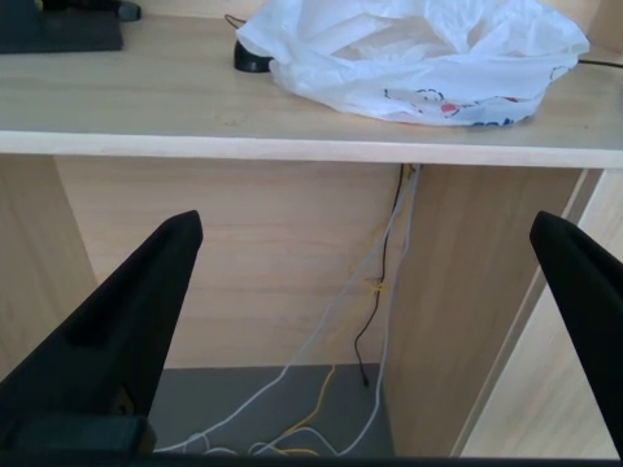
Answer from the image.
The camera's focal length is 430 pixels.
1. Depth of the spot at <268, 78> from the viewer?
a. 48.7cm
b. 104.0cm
a
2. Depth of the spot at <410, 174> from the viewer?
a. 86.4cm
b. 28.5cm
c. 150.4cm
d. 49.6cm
a
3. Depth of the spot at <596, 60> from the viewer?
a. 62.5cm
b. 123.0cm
a
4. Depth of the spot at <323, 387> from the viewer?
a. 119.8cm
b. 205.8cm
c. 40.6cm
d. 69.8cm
a
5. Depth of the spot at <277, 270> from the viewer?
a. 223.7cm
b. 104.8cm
b
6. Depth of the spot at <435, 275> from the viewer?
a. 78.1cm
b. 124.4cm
a
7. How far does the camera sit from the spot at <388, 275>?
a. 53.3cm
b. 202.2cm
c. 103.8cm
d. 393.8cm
c
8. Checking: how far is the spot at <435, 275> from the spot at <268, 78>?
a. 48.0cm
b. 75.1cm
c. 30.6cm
a
